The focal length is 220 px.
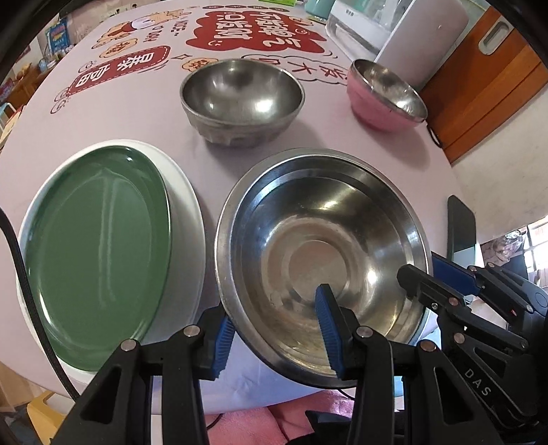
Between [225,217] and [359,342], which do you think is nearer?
[359,342]

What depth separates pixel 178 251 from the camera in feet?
0.473

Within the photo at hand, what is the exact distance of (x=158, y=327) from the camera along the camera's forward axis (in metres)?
0.122

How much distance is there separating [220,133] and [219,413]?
226 mm

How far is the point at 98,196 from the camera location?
13.4 cm

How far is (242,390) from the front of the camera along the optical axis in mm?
133

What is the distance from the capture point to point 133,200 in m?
0.135

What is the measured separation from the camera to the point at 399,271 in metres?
0.132

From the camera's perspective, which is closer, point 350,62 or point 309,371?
point 309,371

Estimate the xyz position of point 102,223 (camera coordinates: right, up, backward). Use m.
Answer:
(-0.130, 0.001, -0.128)

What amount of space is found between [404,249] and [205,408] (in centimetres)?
20.4

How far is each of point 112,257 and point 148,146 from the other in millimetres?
106

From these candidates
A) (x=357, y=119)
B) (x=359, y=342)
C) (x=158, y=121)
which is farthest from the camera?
(x=357, y=119)

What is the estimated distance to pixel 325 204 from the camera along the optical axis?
16.6cm

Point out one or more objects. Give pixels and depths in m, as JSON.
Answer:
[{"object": "table", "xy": [135, 112], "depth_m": 0.203}, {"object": "white plate", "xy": [185, 215], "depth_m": 0.154}, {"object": "green plate", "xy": [99, 243], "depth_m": 0.123}, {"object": "medium steel bowl", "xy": [241, 97], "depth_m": 0.189}, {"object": "pink-sided bowl", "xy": [380, 112], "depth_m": 0.212}]

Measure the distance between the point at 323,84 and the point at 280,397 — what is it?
38.8 cm

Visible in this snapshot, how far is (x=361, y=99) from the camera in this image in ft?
0.718

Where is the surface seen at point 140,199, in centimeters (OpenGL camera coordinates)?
(-9.5, 1.8, -13.5)
